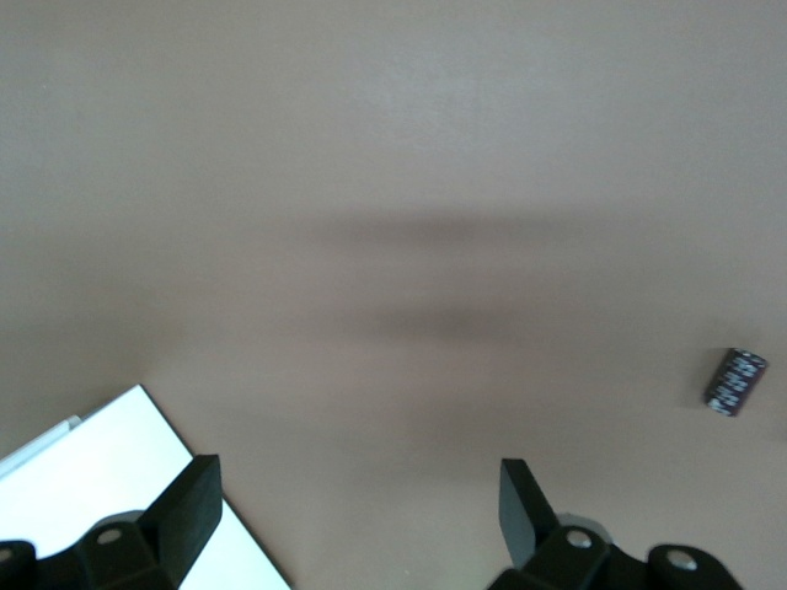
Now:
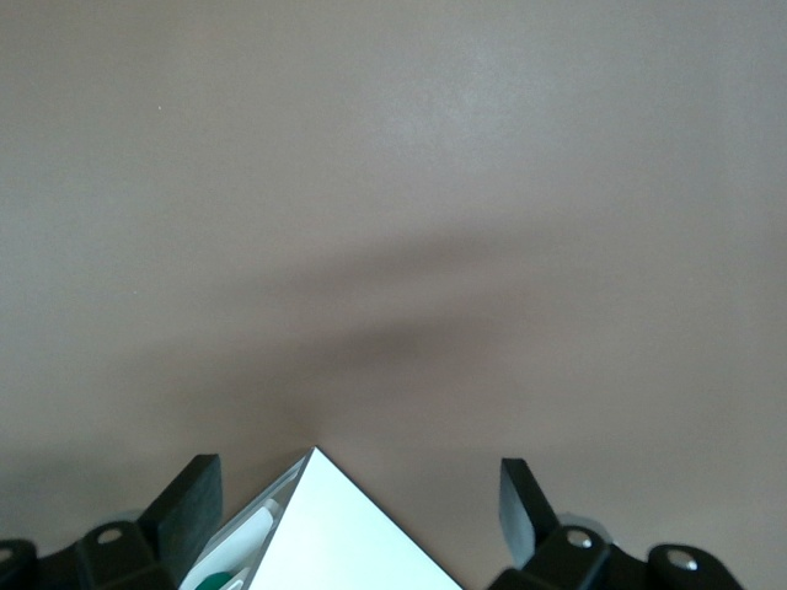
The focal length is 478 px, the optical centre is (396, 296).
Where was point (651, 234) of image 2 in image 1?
[412, 278]
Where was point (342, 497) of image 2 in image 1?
[146, 427]
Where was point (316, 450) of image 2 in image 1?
[138, 388]
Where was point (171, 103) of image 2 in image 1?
[54, 85]
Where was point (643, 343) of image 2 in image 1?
[397, 361]
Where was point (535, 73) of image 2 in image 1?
[339, 131]
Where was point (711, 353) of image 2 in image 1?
[447, 381]
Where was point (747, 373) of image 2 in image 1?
[472, 402]
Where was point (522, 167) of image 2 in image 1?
[320, 203]
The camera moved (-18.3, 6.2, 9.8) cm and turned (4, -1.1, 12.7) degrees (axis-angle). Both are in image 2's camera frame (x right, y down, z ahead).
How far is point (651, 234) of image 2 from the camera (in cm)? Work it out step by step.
Match in image 1: (412, 278)
Lens distortion: small
Without the rotation = (412, 278) rotated by (-4, 1.1, -12.7) degrees = (420, 307)
Disparity in x = 420 − 651 = -231 px
Pixels from centre = 420 − 396 = 24 px
Depth = (focal length × move right − pixels from centre × move ahead) ÷ disparity = (478 × (-18.3) − 24 × 9.8) ÷ (-231) = (-8747.4 − 235.2) ÷ (-231) = -8982.6 ÷ (-231) = 38.9 cm
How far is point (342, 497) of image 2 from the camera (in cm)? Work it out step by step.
Match in image 1: (146, 427)
Lens distortion: small
Without the rotation = (146, 427) rotated by (-4, 1.1, -12.7) degrees = (190, 514)
Disparity in x = 190 − 342 = -152 px
Pixels from centre = 190 − 396 = -206 px
Depth = (focal length × move right − pixels from centre × move ahead) ÷ disparity = (478 × (-18.3) − (-206) × 9.8) ÷ (-152) = (-8747.4 − (-2018.8)) ÷ (-152) = -6728.6 ÷ (-152) = 44.3 cm
